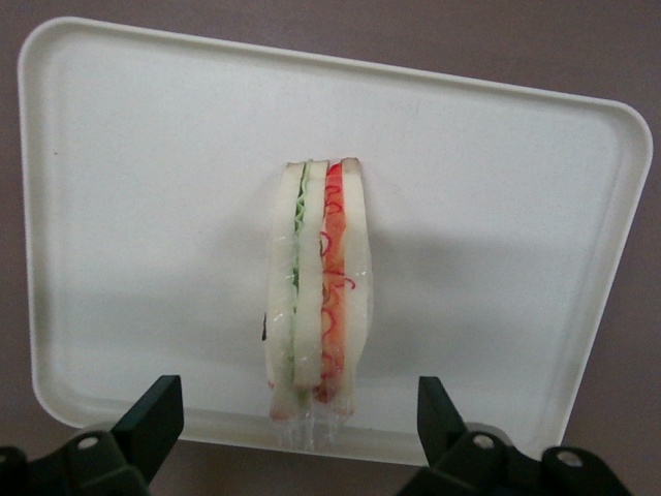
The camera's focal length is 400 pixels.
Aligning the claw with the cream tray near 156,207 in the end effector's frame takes 10.2 cm to the left and 6.5 cm up.
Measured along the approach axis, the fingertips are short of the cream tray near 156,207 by 10.8 cm.
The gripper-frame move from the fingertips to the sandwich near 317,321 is 0.5 cm to the right, 1.7 cm up and 2.4 cm forward.
